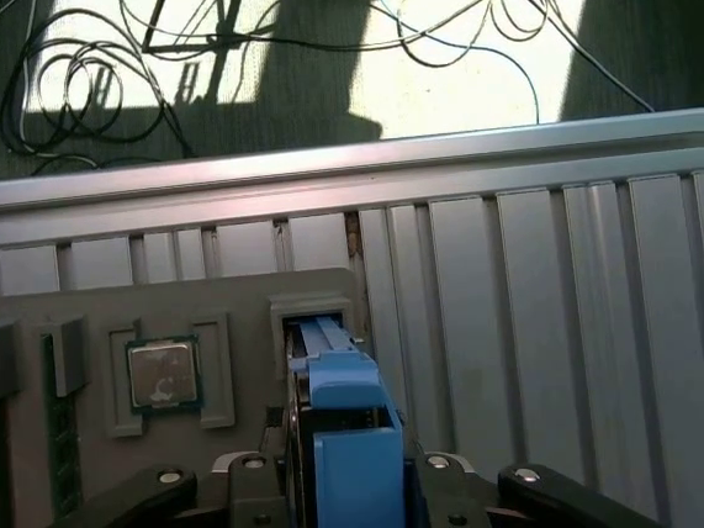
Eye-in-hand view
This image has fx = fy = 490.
How wide should I open the fingers to get around the processor chip at [163, 375]? Round it.

3 cm

If you stretched a string from the processor chip at [163, 375] straight to the disk at [340, 423], how long would it be? Round it.

16 cm

What's the camera's distance to the grey tray at [238, 296]? Round it.

26 cm

Distance of the disk at [340, 423] from the lens? Round it.

12 cm

